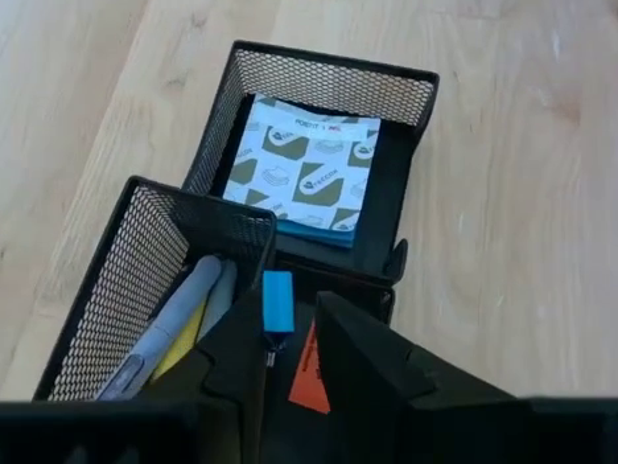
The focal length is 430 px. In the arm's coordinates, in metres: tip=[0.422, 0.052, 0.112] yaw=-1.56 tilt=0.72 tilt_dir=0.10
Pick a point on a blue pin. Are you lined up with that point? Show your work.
Blue pin: at (279, 306)
Where the gripper would land if lowered straight down: (286, 304)
Offset right in the picture ~ -0.002 m
Offset up in the picture ~ -0.004 m
Picture right, in the arm's axes = (cos(yaw), sin(yaw)) = (cos(-1.56), sin(-1.56)) = (0.011, -1.000)
Picture up, in the arm's axes = (-sin(yaw), cos(yaw)) = (1.000, 0.011)
Move = offset right * picture right + offset up * picture up = -0.002 * (0.011, -1.000) + (-0.004) * (1.000, 0.011) = (-0.004, 0.002) m
Goal = tip + move = (0.422, 0.052) + (-0.004, 0.002) = (0.418, 0.054) m
Length of the move = sqrt((-0.004)**2 + 0.002**2) = 0.004 m
Lined up (within 0.02 m)? 0.004 < 0.02, so yes
